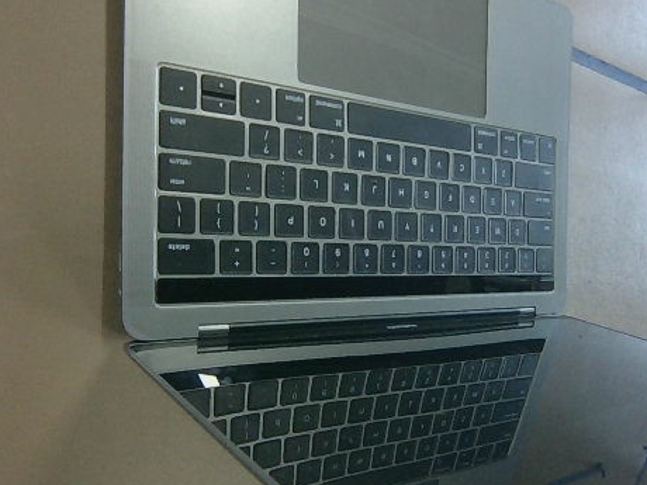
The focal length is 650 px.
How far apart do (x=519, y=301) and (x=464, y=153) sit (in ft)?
0.346

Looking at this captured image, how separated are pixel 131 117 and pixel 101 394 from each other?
119 millimetres

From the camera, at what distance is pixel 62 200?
279 mm

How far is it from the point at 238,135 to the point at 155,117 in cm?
3.9

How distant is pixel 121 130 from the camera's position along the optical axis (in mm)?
286

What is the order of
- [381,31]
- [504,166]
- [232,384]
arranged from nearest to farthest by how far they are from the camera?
1. [232,384]
2. [381,31]
3. [504,166]

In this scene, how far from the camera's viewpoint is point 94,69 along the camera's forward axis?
0.939 ft

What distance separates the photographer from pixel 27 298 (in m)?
0.272

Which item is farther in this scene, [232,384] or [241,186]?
[241,186]

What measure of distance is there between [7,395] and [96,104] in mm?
124

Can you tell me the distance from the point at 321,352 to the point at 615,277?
11.58 inches

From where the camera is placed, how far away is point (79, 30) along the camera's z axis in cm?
28.3

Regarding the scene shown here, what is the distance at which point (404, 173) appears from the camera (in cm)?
36.8

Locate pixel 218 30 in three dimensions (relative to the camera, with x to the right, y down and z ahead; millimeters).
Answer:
(-47, -97, 308)

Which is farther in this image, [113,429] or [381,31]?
[381,31]

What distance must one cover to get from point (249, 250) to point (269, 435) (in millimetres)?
113

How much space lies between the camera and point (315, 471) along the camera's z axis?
198 millimetres

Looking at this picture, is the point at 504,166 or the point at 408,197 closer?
the point at 408,197

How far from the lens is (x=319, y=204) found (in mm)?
339

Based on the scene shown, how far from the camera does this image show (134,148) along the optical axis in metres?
0.287

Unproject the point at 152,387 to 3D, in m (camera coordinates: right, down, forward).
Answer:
(-0.076, 0.065, 0.298)

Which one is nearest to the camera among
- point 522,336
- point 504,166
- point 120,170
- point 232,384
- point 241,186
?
point 232,384

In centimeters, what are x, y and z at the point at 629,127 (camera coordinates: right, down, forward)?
(24.3, -9.2, 50.7)
